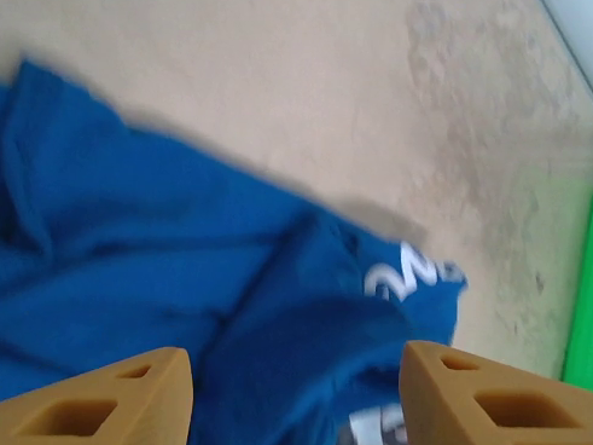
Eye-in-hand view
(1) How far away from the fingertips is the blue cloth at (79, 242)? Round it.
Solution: 0.12 metres
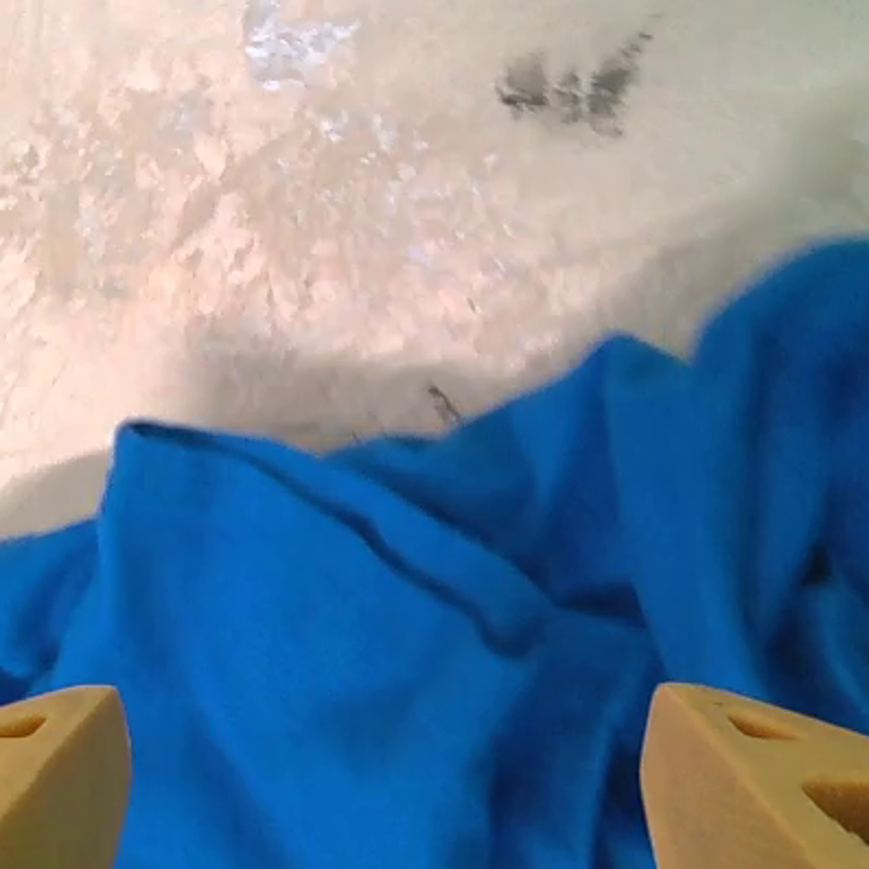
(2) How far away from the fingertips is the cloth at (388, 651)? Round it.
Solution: 0.08 metres
